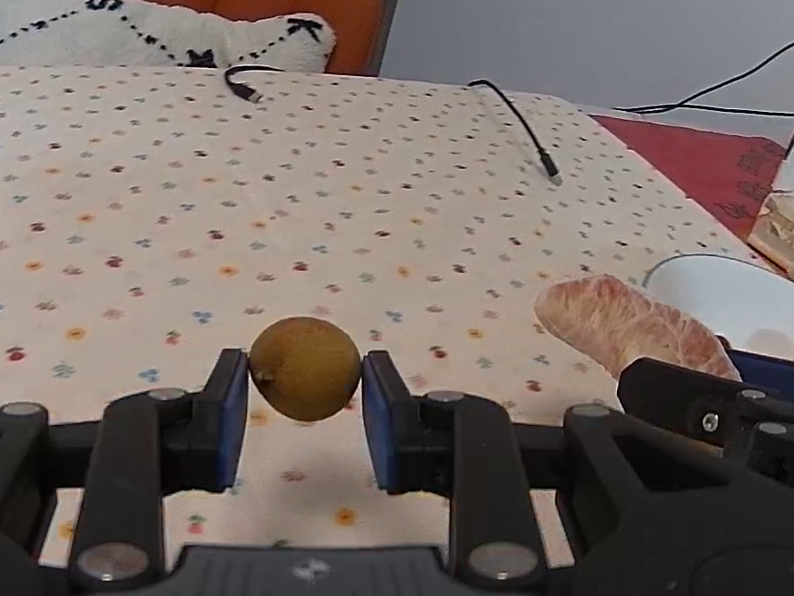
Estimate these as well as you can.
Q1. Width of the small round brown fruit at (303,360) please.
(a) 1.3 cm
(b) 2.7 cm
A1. (b) 2.7 cm

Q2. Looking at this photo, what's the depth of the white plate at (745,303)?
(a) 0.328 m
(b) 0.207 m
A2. (a) 0.328 m

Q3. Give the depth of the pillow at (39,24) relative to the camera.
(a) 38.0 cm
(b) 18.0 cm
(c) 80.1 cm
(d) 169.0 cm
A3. (c) 80.1 cm

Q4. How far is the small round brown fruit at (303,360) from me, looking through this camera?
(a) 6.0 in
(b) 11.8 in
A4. (a) 6.0 in

